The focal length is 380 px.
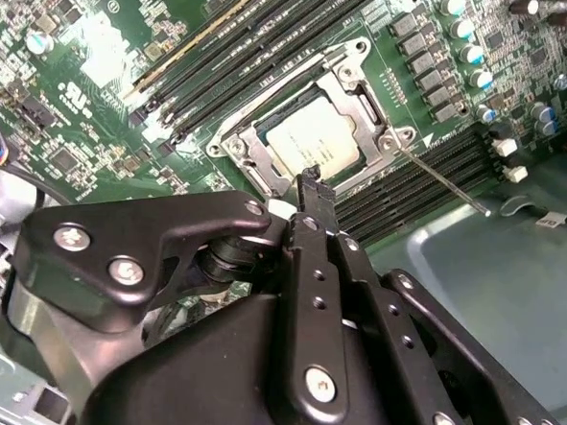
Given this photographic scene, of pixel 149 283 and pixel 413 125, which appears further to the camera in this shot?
pixel 413 125

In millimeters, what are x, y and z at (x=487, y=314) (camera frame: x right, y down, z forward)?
(100, 50, 186)

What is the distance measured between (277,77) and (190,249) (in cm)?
12.7

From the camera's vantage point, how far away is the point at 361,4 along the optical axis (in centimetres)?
17.9

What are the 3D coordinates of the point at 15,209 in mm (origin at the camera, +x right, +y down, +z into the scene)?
(-173, -2, 242)

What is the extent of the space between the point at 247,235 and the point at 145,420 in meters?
0.066

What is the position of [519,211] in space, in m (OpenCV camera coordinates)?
(0.135, -0.001, 0.217)

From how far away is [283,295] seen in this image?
0.090 meters

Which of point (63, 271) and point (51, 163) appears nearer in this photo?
point (63, 271)

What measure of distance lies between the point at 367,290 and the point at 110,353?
64 mm

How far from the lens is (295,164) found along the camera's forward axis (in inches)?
8.40

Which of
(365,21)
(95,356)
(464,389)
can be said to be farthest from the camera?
(365,21)

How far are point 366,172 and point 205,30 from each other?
0.116 metres

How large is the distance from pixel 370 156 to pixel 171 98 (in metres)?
0.111

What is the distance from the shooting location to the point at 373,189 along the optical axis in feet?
0.749

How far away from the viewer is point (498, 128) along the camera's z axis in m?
0.200

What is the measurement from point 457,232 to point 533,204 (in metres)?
0.043

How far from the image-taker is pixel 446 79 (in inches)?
7.87

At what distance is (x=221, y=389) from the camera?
2.50 inches

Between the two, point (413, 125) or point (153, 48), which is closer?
point (153, 48)

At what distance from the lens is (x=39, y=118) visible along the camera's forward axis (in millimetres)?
201

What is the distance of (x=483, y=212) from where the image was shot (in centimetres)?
23.2

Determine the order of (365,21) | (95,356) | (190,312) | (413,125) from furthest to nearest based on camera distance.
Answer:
1. (190,312)
2. (413,125)
3. (365,21)
4. (95,356)
